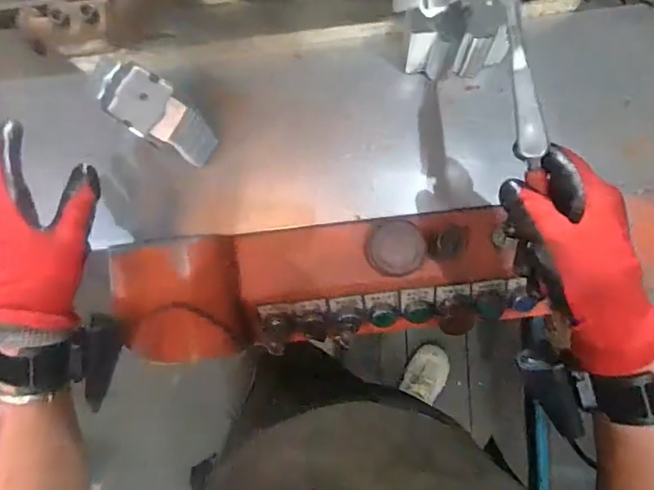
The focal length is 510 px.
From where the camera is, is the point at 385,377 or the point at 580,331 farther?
the point at 385,377

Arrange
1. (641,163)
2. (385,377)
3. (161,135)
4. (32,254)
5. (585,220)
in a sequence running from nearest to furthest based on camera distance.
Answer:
(585,220), (32,254), (161,135), (641,163), (385,377)

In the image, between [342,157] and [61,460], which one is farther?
[342,157]

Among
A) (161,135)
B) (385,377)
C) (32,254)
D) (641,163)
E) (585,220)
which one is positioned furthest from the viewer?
(385,377)

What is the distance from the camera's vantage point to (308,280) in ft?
1.827

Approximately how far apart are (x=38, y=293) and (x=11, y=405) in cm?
8.6

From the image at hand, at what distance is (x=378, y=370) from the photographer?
1279 millimetres

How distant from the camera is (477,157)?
1.785ft

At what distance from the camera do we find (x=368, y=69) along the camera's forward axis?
21.61 inches

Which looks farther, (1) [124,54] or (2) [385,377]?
(2) [385,377]

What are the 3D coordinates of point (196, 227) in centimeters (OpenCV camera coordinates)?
(-14.4, -2.0, 55.9)

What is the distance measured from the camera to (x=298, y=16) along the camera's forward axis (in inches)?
21.60

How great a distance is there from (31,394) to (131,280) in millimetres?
158

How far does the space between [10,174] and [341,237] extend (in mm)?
307

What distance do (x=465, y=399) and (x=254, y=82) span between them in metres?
1.046

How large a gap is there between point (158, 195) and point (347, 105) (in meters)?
0.230

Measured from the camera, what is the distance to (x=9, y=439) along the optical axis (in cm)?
38.1

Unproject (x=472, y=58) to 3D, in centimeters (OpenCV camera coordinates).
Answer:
(14.4, -18.5, 50.2)

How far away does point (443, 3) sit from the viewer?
416mm

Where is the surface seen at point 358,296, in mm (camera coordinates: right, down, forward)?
(35, 57, 565)

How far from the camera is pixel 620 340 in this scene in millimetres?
316

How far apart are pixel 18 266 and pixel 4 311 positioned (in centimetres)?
3.5

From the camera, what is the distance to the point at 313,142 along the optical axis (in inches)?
22.13
